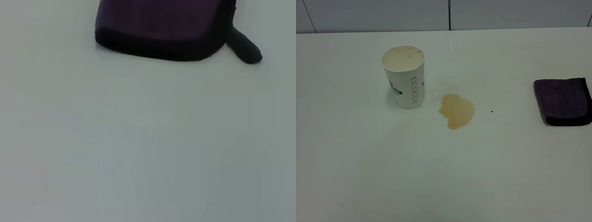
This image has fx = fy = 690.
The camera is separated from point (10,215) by 19.2 inches.
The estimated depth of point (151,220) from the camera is 19.4 inches.
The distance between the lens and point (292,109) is 21.5 inches.
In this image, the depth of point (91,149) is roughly 20.4 inches.
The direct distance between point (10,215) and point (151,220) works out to 3.9 inches.
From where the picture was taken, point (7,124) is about 20.6 inches away.
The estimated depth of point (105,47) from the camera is 22.1 inches.
